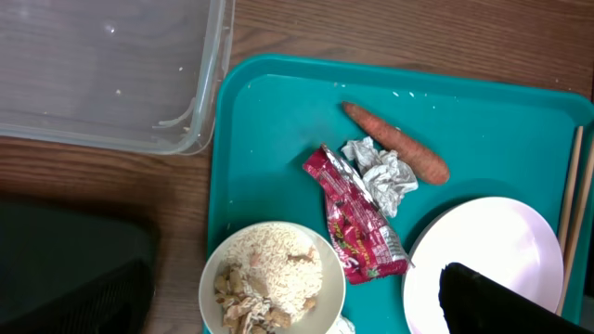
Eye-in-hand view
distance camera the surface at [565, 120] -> 0.337m.
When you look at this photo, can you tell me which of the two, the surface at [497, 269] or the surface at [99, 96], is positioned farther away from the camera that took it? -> The surface at [497, 269].
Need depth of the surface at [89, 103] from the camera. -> 0.259m.
